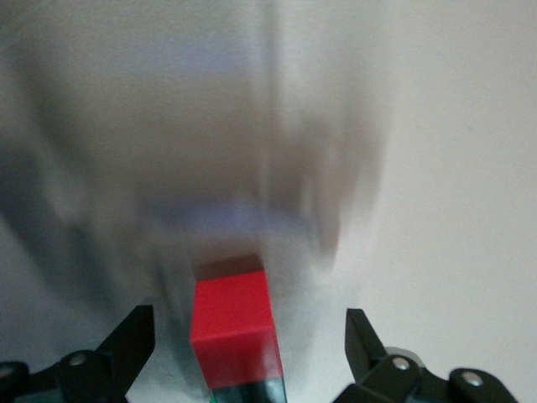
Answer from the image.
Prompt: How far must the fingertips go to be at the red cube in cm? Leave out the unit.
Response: 4

